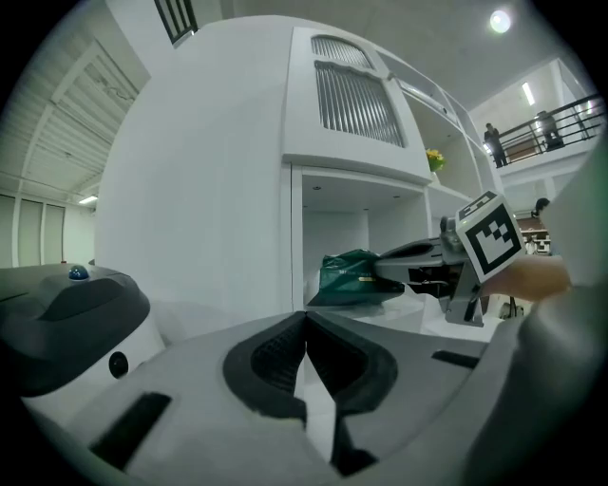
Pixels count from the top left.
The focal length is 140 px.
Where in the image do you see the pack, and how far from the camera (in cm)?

column 347, row 278, 20 centimetres

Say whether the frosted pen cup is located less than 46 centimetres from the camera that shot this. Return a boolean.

I can't find the frosted pen cup in this picture.

